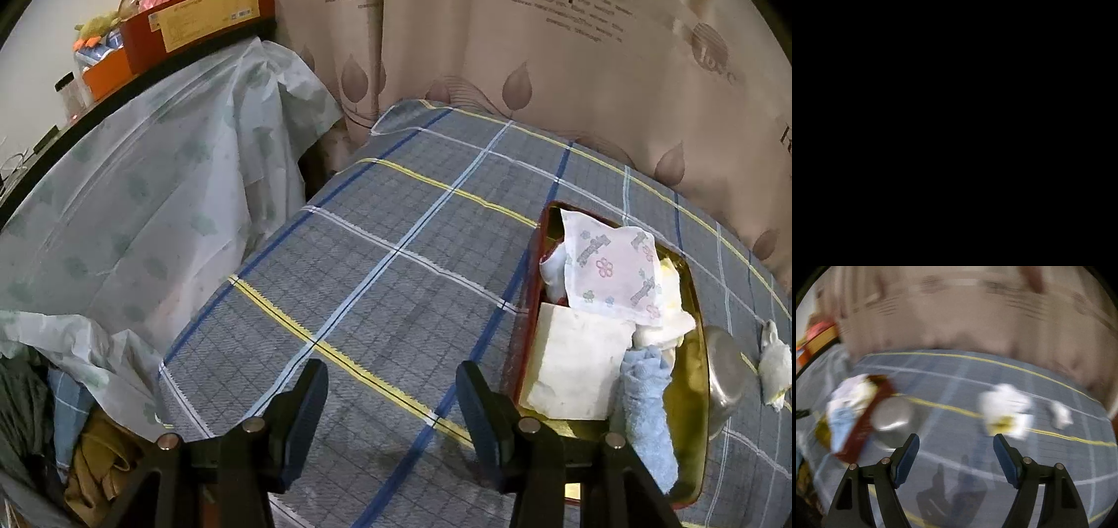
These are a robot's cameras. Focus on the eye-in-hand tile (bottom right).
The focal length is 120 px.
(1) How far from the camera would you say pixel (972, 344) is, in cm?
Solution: That's 40cm.
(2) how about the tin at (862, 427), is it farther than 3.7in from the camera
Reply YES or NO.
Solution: YES
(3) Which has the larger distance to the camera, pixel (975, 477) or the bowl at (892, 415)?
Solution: I think the bowl at (892, 415).
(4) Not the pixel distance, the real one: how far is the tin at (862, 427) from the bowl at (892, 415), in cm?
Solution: About 8cm apart.
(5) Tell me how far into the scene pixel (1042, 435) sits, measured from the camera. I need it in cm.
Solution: That's 21cm.
